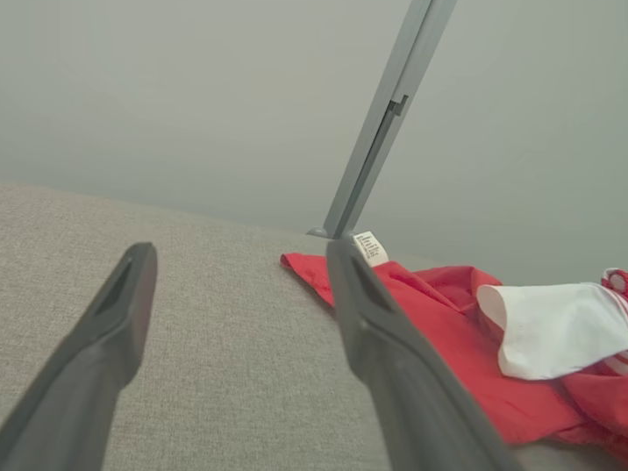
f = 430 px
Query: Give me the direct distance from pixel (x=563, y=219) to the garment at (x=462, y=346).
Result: 74.3 centimetres
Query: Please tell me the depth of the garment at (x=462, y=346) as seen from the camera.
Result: 32.0 centimetres
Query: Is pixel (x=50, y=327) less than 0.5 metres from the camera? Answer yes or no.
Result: Yes
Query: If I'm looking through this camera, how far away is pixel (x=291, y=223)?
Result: 78.9 centimetres
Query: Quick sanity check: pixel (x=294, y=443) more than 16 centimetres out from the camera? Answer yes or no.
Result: Yes
